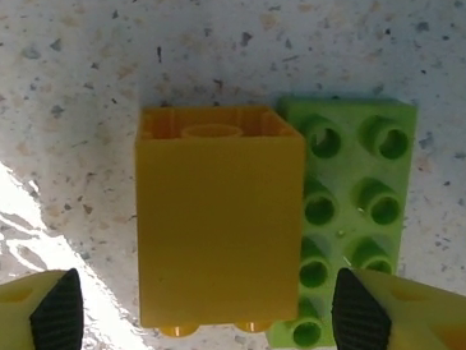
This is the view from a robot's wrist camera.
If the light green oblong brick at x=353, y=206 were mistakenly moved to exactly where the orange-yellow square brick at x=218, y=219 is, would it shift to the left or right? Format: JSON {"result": "left"}
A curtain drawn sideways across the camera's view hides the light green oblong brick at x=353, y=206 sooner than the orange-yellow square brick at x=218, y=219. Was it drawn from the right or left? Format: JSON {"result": "right"}
